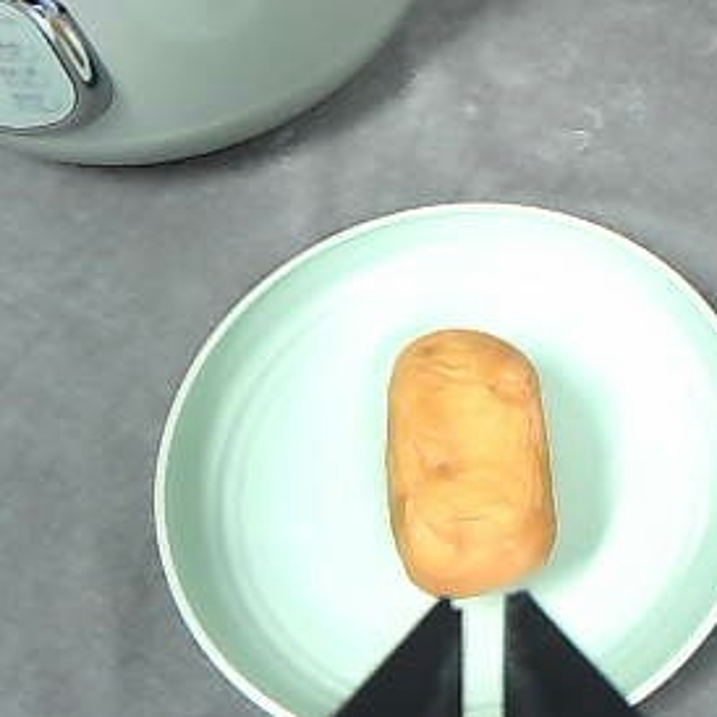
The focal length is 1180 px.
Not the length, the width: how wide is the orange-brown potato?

4.8 cm

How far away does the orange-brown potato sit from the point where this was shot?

34.4 cm

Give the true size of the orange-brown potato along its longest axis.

8.3 cm

